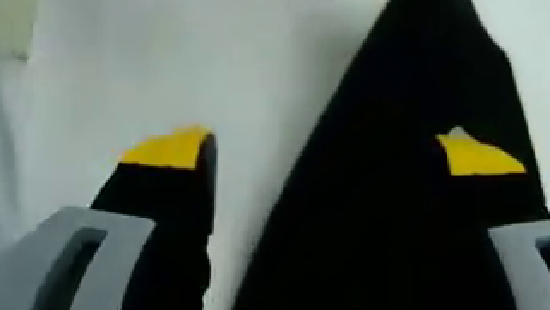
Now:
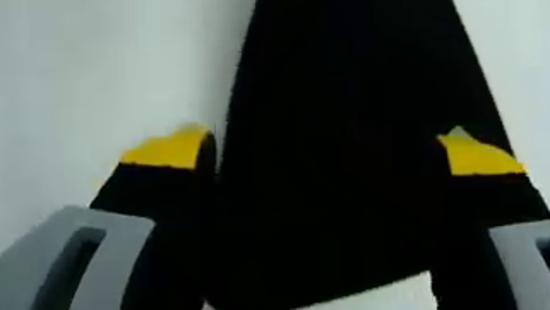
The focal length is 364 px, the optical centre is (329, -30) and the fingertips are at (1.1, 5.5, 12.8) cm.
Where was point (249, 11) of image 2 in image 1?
[319, 111]
